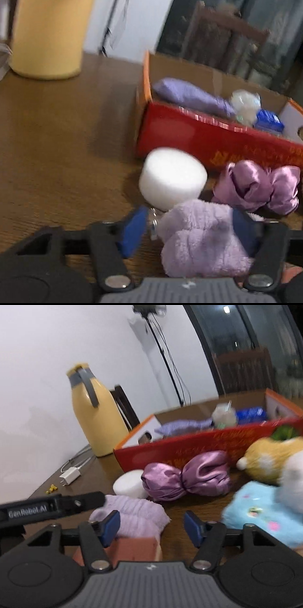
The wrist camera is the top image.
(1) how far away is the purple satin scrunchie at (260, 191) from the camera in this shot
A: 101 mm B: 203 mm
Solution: B
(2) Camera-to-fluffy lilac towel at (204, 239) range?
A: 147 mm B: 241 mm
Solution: A
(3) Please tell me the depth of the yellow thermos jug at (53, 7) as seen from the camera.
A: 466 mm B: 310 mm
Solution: B
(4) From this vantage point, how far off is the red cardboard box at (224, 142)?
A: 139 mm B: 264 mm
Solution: B
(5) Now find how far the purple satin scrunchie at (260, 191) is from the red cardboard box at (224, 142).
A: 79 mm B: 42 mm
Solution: A
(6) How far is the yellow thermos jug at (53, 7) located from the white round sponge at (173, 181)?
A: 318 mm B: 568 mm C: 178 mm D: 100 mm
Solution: A
